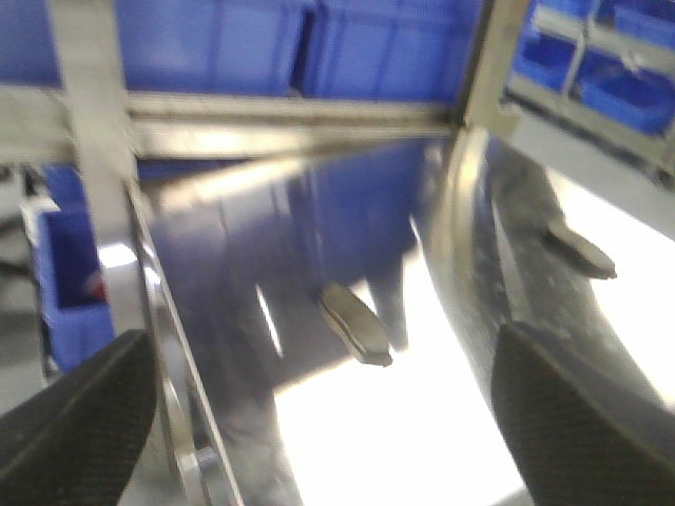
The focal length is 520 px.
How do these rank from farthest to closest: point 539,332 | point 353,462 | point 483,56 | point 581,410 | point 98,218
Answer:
point 483,56 → point 98,218 → point 353,462 → point 539,332 → point 581,410

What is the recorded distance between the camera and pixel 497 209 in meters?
0.708

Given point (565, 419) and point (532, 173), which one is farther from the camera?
point (532, 173)

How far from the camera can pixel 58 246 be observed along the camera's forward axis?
1.094 metres

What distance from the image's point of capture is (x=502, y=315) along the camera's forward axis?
0.532 metres

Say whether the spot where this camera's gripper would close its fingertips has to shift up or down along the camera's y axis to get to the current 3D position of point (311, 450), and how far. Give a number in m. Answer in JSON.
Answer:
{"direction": "down", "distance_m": 0.135}

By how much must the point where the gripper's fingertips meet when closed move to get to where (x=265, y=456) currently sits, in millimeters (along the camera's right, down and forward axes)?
(-44, 137, 264)

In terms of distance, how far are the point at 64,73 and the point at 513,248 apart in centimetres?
55.1

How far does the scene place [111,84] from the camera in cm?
60.3

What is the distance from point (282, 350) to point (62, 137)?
1.347ft

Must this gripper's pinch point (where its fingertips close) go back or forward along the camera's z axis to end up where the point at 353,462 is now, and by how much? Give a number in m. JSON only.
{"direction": "forward", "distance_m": 0.267}

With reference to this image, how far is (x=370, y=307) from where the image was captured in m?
0.524

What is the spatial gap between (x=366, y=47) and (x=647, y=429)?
845 millimetres

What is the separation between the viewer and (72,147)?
2.184 ft

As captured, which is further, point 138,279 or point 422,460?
point 138,279

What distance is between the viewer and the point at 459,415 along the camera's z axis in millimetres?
428

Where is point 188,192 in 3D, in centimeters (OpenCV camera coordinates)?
(-17.5, -4.9, 67.0)

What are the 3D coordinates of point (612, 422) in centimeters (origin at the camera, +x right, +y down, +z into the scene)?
(4.2, 2.8, 7.7)

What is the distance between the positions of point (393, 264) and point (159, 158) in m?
0.358

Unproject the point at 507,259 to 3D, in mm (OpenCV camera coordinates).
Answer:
(215, 34, 613)

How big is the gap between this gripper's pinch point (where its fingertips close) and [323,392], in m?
0.333

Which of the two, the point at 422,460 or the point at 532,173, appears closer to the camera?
the point at 422,460

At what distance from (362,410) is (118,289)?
48.8cm

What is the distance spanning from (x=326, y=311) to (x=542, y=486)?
0.417 m

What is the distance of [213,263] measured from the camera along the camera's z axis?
562 millimetres

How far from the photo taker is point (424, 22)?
861 millimetres

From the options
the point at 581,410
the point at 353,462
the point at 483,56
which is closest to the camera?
the point at 581,410
